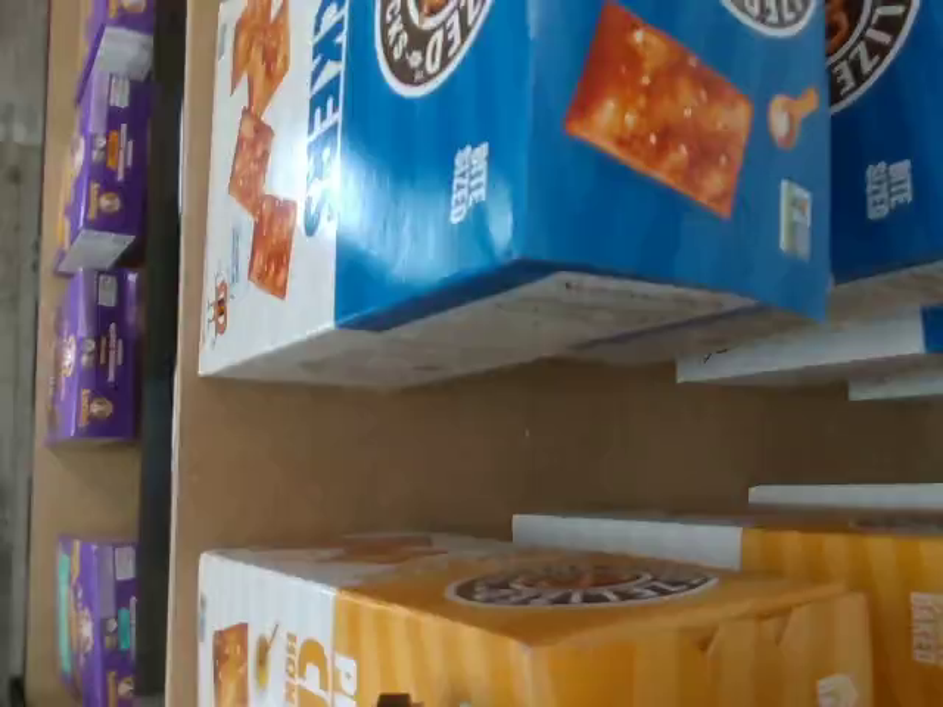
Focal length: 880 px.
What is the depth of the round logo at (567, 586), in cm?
18.0
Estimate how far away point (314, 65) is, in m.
0.233
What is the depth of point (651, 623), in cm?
13.7
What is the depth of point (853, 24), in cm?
23.1
